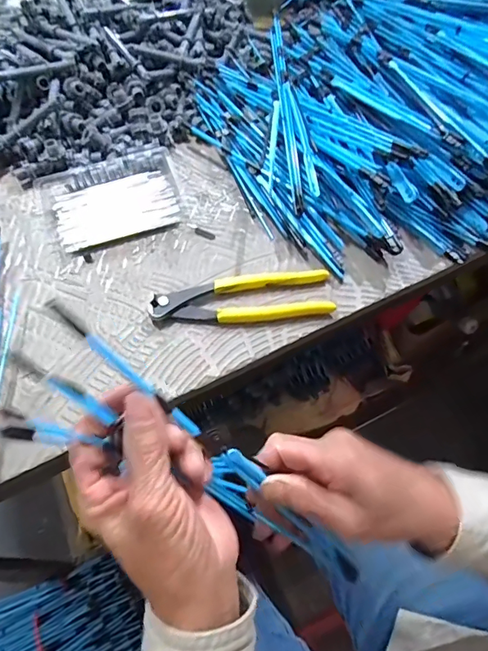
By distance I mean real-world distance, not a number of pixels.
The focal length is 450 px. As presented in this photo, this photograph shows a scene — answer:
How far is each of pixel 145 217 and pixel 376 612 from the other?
47.7 centimetres

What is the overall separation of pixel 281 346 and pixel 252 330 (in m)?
0.030

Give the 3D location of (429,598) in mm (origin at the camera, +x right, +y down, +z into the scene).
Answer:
(186, 275, 448)

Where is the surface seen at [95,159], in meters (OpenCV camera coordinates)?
(-0.166, -0.186, 0.498)

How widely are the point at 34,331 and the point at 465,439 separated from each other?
90.7 cm

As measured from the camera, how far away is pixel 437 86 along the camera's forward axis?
0.446 metres

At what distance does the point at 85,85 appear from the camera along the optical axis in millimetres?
527

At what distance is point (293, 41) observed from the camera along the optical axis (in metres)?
0.532

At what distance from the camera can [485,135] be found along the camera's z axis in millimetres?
415

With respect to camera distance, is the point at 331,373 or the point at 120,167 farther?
the point at 331,373

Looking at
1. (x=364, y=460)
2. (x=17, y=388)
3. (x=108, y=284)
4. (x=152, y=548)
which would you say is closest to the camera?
(x=152, y=548)

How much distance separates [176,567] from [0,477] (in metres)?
0.195

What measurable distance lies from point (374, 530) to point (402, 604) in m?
0.269

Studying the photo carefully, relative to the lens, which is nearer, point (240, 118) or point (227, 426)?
point (240, 118)

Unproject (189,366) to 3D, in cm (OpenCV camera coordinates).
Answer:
(-4.8, 3.6, 38.7)

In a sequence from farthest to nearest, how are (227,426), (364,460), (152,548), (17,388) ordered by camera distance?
(227,426), (17,388), (364,460), (152,548)

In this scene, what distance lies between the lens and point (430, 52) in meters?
0.457

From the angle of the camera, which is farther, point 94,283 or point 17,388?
point 94,283

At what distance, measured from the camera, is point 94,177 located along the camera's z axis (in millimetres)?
485

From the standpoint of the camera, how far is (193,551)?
0.725 feet

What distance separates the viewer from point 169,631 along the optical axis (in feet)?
0.725

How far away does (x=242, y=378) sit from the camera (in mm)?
710

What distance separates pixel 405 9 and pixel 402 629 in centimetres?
64.3
